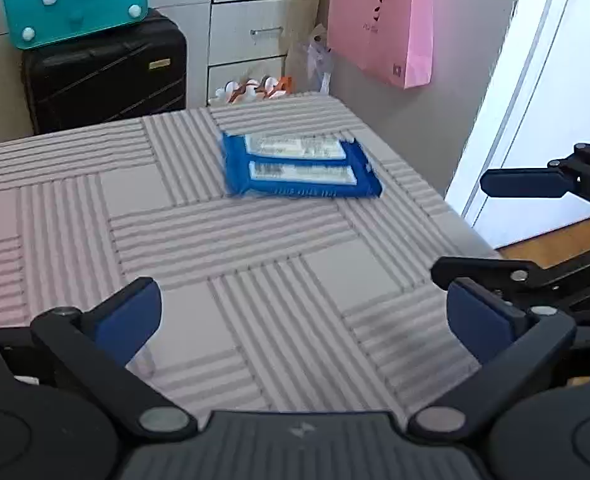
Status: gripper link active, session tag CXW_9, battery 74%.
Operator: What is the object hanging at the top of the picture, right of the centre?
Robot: It is a pink bag.
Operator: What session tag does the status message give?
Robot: The session tag is CXW_9.
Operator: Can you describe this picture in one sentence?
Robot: A gripper with dark pads is held over a grey striped tabletop with a blue and white packet on it, with a black case and a pink bag in the background.
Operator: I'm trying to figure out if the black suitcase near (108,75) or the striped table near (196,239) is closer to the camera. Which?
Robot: striped table
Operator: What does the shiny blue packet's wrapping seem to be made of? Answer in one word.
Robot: Plastic
